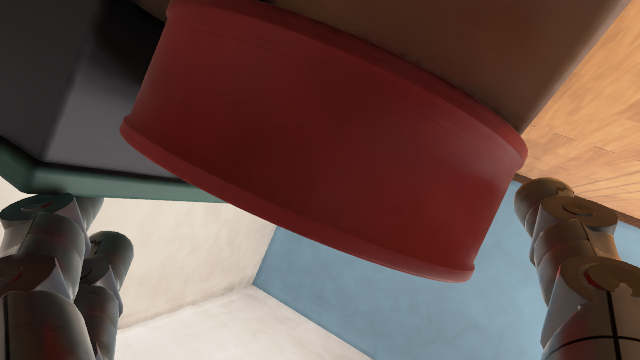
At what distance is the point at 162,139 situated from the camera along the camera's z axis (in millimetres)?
62

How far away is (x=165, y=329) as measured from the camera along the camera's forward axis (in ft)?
13.33

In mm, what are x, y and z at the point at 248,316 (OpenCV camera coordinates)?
(-976, 1864, 5101)

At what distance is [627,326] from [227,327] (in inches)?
198.41

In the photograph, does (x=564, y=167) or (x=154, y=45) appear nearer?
(x=154, y=45)

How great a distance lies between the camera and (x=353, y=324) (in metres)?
5.55

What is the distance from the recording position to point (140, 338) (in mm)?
3755

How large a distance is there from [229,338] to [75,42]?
15.817 feet

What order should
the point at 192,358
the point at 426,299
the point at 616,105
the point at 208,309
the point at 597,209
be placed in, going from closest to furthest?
the point at 597,209 → the point at 616,105 → the point at 192,358 → the point at 208,309 → the point at 426,299

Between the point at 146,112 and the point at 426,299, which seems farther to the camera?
the point at 426,299

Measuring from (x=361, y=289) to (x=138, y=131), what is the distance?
5.77m

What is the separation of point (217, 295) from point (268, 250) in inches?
45.03

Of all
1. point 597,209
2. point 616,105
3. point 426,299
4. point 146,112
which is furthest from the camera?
point 426,299

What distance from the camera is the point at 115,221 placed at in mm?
3154

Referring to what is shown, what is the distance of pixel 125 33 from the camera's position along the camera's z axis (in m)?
0.10

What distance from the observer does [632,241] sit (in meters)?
4.50

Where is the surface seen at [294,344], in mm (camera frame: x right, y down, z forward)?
(-334, 2156, 4896)

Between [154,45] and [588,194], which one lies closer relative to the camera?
[154,45]

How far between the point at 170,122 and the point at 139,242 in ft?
12.70

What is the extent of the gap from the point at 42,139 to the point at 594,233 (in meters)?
0.14

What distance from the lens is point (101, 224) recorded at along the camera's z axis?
9.973ft

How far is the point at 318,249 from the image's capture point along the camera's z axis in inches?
229.94

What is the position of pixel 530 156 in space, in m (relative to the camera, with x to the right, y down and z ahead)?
(2.083, -0.233, 3.696)
